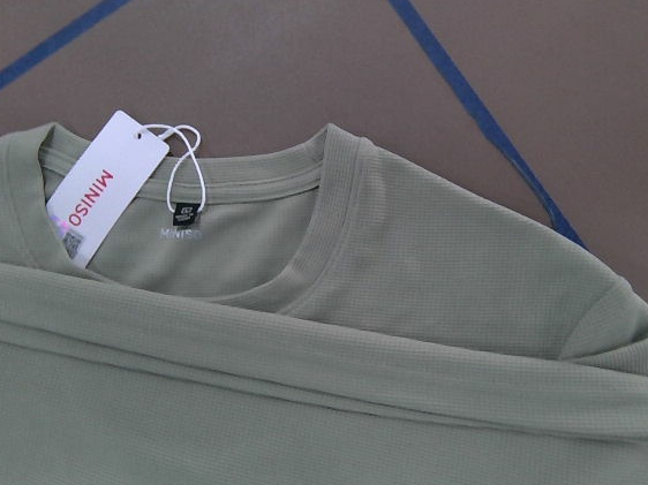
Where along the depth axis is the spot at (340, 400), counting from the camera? 28.6 centimetres
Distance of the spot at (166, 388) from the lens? 29.2 centimetres
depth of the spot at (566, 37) 30.1 centimetres
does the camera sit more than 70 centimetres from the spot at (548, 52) no
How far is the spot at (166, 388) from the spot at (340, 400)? 9.6 centimetres
